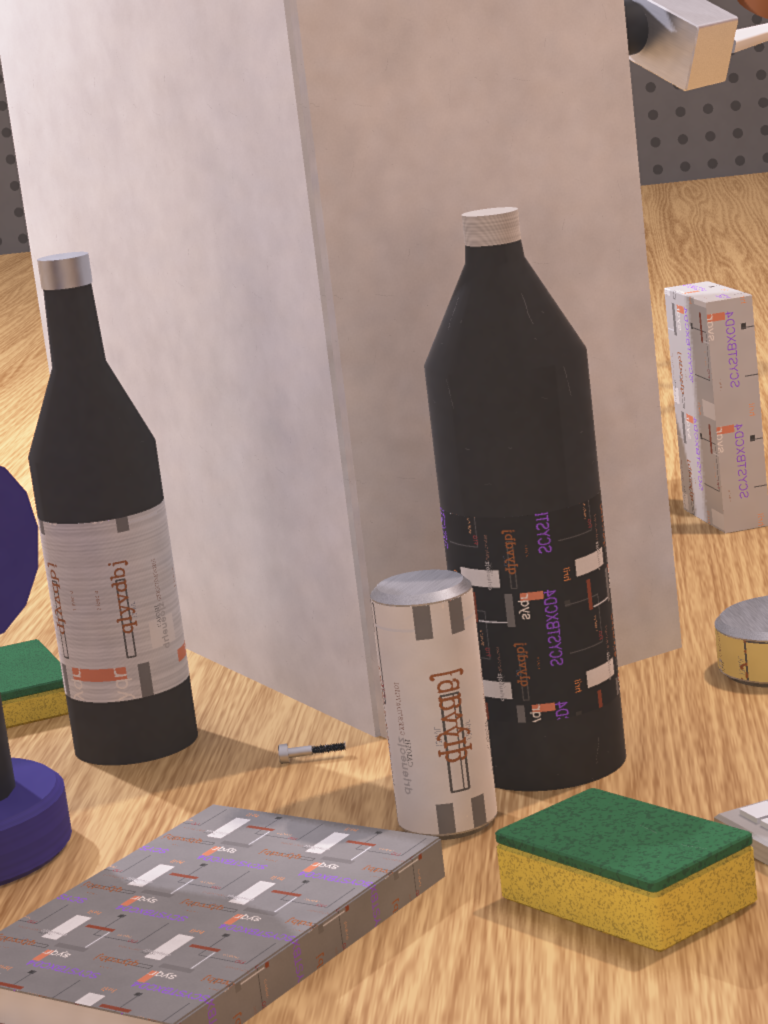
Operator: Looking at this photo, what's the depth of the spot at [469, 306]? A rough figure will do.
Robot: 121 centimeters
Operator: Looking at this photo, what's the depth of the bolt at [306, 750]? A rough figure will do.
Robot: 134 centimeters
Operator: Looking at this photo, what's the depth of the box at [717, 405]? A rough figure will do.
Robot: 169 centimeters
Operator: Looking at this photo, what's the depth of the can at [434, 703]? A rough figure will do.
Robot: 118 centimeters
